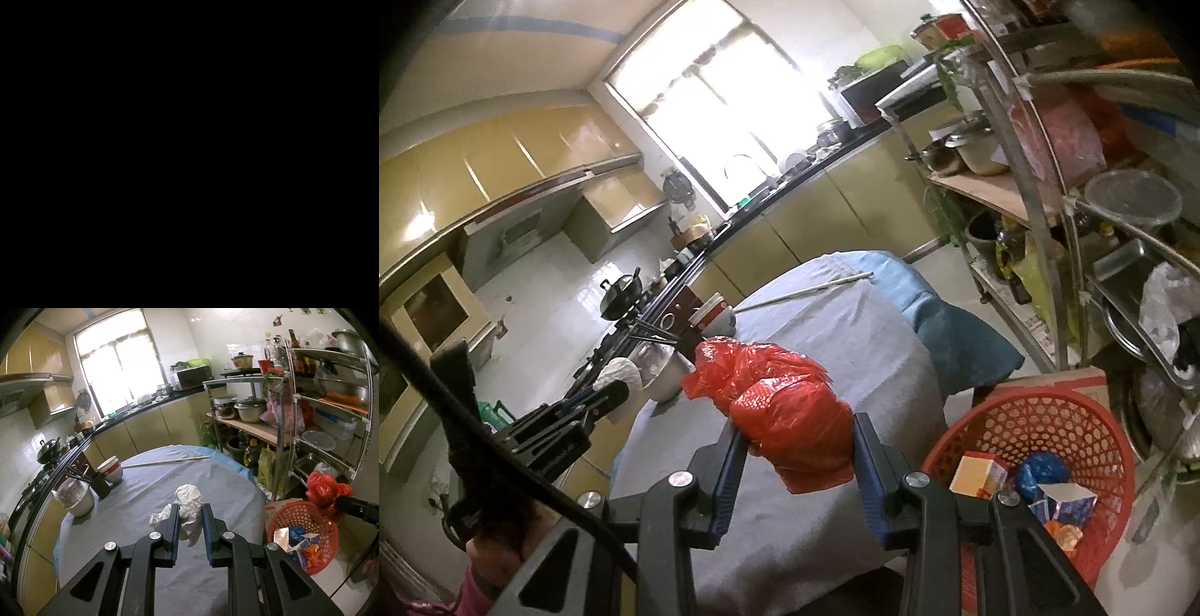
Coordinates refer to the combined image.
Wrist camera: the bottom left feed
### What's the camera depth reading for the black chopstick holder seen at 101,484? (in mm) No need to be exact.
566 mm

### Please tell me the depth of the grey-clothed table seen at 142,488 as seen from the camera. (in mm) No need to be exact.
561 mm

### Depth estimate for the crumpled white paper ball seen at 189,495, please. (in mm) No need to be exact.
122 mm

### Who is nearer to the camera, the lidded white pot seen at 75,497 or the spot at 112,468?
The lidded white pot seen at 75,497

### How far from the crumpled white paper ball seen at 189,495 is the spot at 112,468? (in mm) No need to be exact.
588 mm

